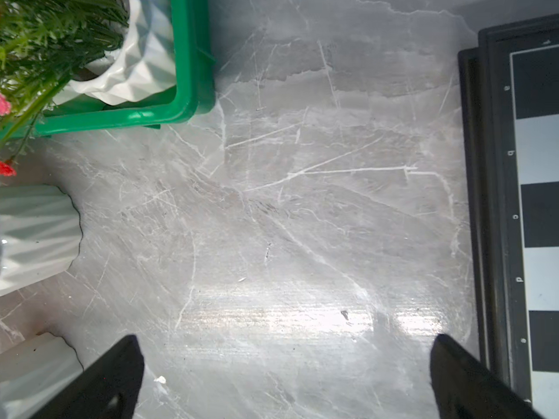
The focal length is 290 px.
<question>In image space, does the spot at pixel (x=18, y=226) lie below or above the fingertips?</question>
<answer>The spot at pixel (x=18, y=226) appears above the fingertips in the 2D image.</answer>
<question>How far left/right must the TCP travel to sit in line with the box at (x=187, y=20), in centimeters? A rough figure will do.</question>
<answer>Around 7 centimeters left.</answer>
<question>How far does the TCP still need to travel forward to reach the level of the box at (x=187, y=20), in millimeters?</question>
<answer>153 millimeters forward.</answer>
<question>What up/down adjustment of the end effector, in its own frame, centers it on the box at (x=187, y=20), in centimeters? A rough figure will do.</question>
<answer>Shift 9 centimeters up.</answer>
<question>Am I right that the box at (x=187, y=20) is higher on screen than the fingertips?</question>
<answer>Yes.</answer>
